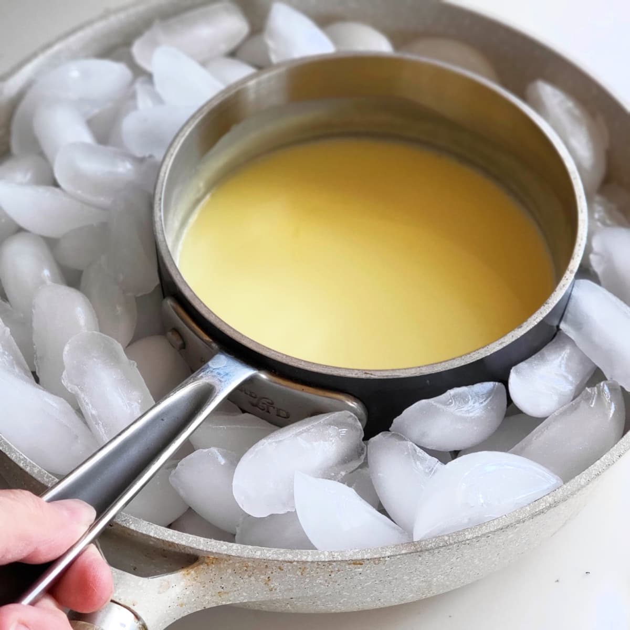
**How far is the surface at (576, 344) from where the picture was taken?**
47.3 cm.

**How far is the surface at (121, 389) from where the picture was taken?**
44.7 cm.

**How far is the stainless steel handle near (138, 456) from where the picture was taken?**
41.0 cm.

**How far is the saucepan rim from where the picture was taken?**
43.4 cm.

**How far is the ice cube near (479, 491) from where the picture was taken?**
41.2 cm.

